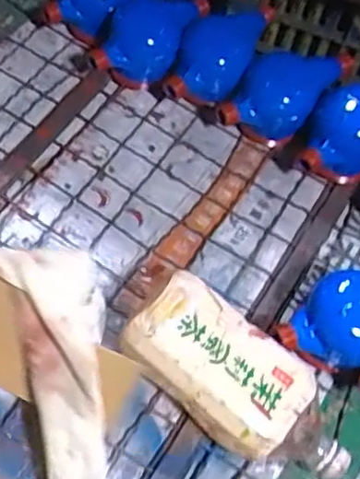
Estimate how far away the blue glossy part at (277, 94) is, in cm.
69.8
